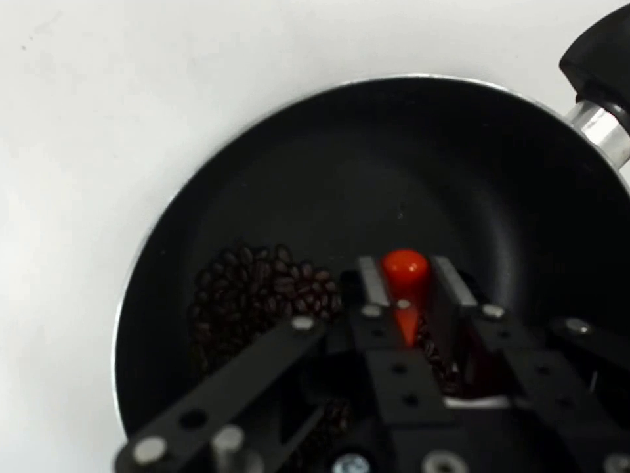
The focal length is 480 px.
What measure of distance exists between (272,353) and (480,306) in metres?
0.059

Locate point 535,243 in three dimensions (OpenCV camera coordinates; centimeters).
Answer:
(12.8, 0.4, 28.0)

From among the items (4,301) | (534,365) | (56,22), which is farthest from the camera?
(4,301)

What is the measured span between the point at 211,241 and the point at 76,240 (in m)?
0.082

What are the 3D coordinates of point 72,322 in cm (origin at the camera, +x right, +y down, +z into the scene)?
(-14.9, 5.3, 29.4)

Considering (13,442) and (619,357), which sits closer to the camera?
(619,357)

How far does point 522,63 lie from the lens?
0.965 feet

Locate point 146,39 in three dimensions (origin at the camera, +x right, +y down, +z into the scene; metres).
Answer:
(-0.092, -0.108, 0.263)

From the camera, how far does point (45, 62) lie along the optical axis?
259mm

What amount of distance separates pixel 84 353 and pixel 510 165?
275mm

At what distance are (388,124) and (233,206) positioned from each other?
9.8 centimetres

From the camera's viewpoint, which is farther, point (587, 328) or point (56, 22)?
point (56, 22)

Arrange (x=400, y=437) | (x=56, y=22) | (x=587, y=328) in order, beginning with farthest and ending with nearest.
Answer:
(x=56, y=22)
(x=587, y=328)
(x=400, y=437)

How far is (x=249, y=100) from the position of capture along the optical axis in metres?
0.277

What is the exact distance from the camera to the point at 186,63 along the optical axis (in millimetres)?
269

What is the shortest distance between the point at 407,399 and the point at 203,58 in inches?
9.26

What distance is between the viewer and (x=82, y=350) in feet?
0.981

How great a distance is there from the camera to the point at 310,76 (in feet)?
0.916

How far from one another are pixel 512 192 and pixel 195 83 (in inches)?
7.46

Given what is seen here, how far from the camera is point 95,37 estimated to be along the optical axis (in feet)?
0.852

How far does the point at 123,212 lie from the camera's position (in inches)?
11.13

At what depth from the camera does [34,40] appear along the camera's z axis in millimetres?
256

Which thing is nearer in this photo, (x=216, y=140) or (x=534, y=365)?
(x=534, y=365)
